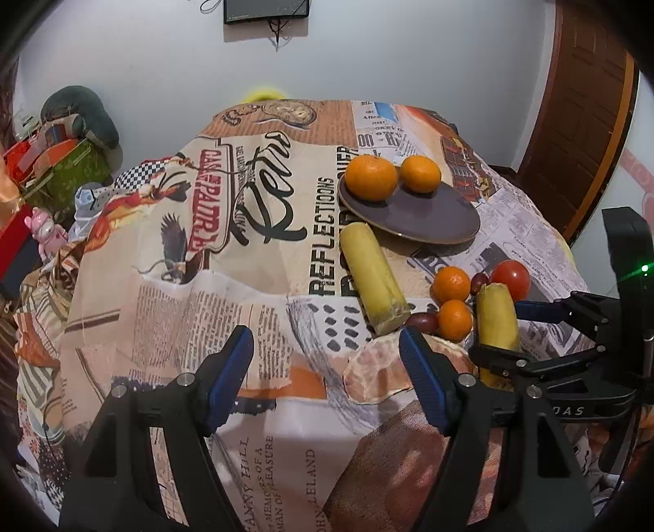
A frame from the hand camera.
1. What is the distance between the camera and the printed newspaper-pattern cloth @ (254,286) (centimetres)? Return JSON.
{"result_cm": 22.1}
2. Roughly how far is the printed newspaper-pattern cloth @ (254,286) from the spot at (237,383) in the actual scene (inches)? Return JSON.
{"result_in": 5.6}
